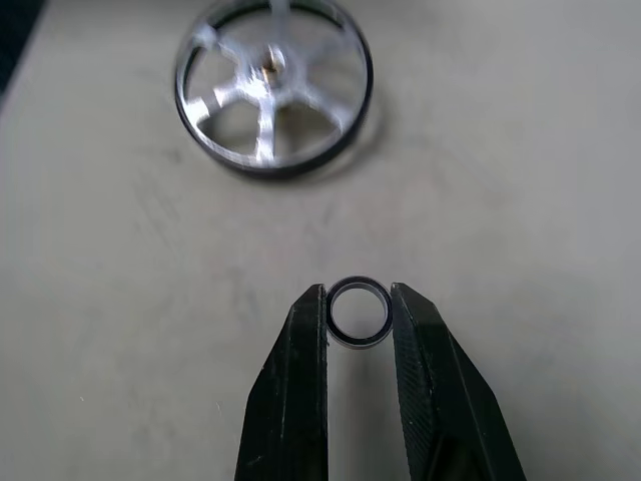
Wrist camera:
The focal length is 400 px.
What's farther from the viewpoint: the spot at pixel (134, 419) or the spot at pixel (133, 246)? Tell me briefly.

The spot at pixel (133, 246).

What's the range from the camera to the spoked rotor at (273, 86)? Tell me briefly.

Maybe 5.8 inches.

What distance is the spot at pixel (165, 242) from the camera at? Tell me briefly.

Around 5.9 inches.

